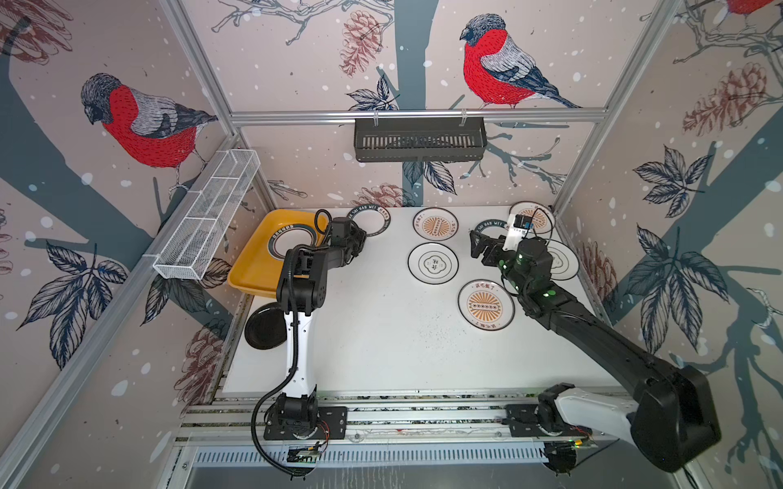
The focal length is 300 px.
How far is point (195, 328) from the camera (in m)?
0.830
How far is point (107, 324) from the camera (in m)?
0.539
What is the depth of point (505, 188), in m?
1.209
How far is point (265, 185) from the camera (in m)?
1.151
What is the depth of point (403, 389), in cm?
81.1
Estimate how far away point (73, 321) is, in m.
0.515
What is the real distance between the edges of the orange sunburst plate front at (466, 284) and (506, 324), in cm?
16.7
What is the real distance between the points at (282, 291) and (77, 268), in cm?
34.5
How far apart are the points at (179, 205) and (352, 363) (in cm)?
61.8
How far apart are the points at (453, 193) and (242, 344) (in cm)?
91.3
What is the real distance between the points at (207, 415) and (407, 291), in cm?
63.3
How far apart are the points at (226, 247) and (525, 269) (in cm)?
89.4
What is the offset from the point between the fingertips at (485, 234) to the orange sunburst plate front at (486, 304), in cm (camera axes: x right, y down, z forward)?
4.4, 22.3, 14.4
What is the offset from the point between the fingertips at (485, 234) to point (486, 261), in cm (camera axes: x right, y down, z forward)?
-2.2, 6.5, -8.7
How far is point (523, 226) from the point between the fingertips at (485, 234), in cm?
13.7
